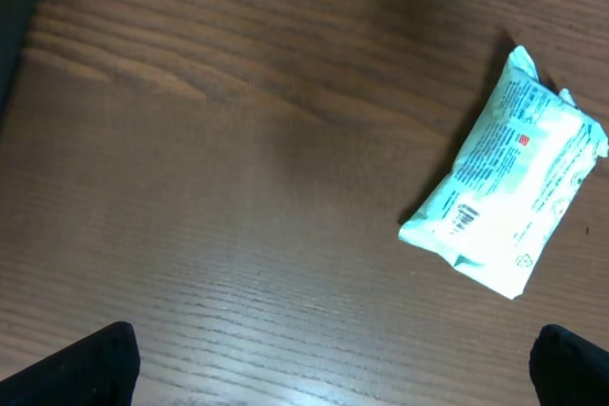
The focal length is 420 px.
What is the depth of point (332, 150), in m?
0.263
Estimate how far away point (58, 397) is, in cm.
7.2
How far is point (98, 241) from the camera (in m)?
0.257
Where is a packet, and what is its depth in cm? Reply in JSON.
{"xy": [487, 218], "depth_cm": 23.9}
